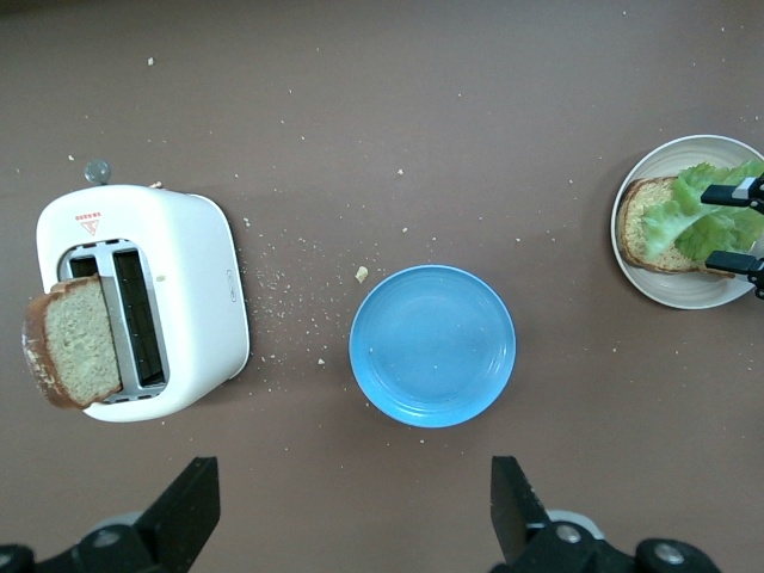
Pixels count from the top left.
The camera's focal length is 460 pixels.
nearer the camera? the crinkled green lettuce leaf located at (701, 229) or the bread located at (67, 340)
The bread
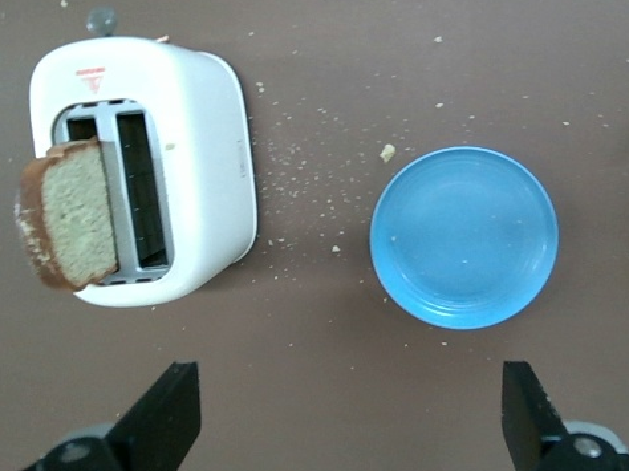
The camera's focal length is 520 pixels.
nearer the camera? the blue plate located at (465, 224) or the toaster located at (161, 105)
The toaster
